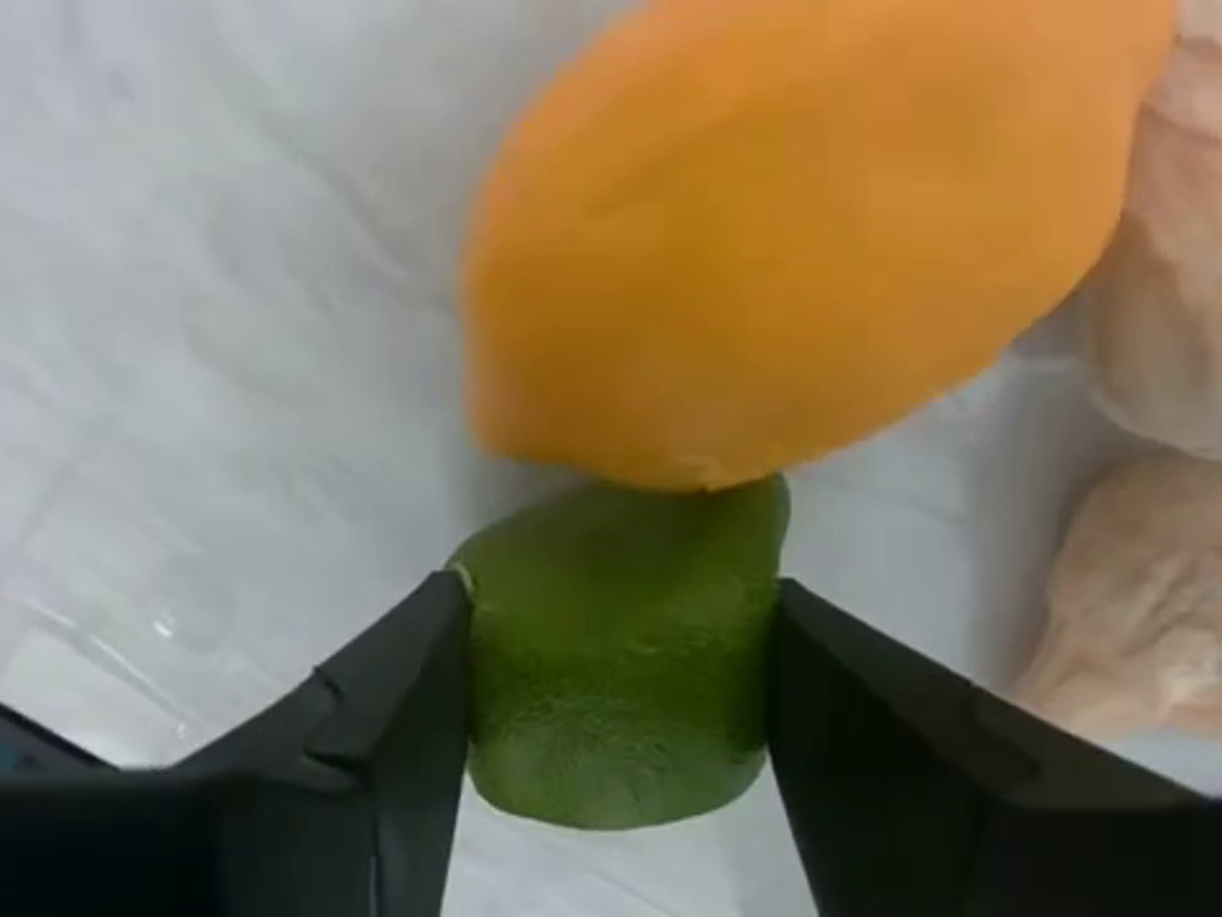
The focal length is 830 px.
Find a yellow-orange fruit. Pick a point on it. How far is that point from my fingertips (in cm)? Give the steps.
Where the fingertips would meet: pixel (626, 602), depth ≈ 10.9 cm
Yellow-orange fruit: pixel (798, 215), depth ≈ 6.7 cm
Forward = object depth - fingertip depth = 6.7 - 10.9 = -4.2 cm
Right of the fingertips ≈ 1.0 cm
Down from the fingertips ≈ -3.9 cm
Straight-line distance = sqrt(forward^2 + right^2 + down^2) = sqrt((-4.2)^2 + 1.0^2 + (-3.9)^2) = 5.8 cm
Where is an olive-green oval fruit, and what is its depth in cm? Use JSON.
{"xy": [619, 668], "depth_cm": 9.1}
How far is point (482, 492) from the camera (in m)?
0.13
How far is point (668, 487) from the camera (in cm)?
8.6
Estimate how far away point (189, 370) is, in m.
0.12
